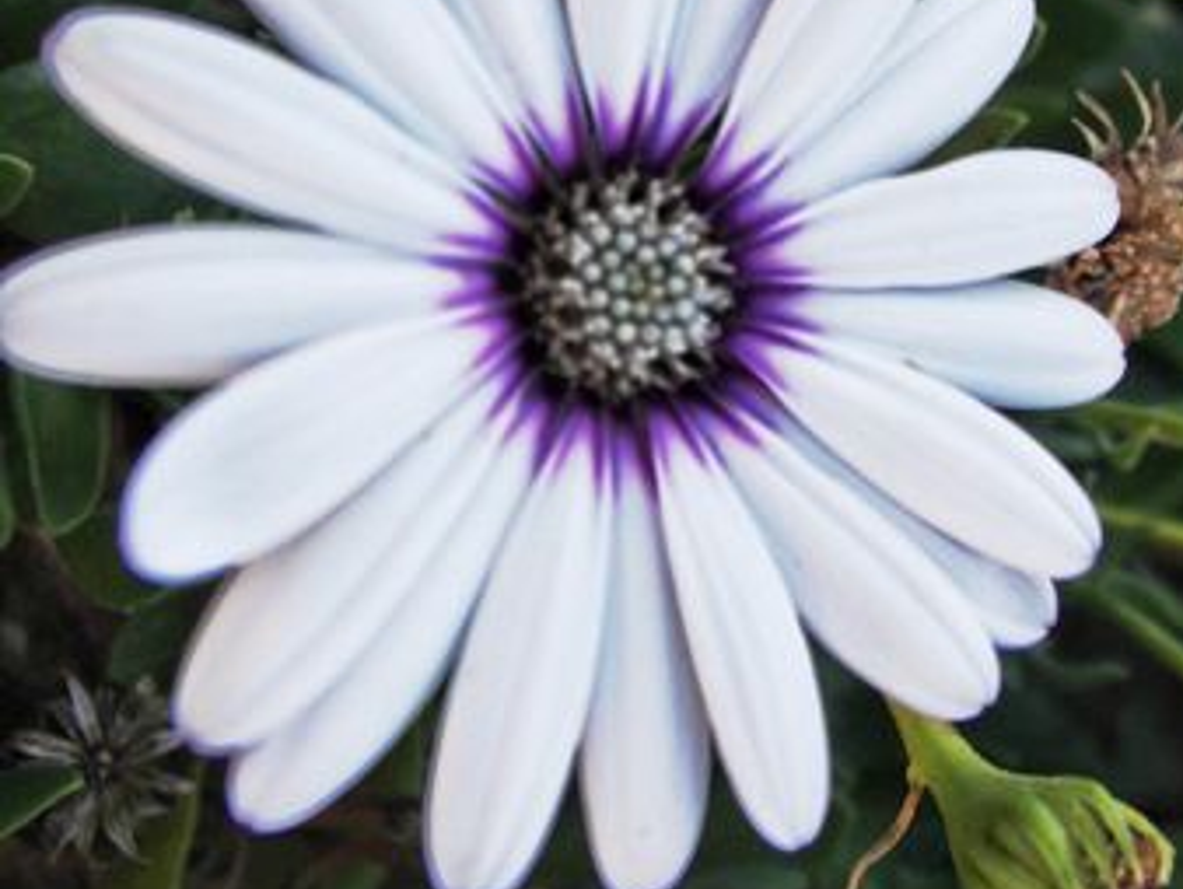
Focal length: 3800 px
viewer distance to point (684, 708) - 17.8 cm
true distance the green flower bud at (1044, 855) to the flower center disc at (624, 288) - 3.5 cm
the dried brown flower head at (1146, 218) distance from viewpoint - 20.0 cm
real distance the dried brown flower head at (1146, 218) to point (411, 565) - 4.9 cm
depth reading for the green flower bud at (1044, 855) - 18.7 cm
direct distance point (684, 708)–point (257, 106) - 3.5 cm
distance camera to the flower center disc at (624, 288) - 18.3 cm
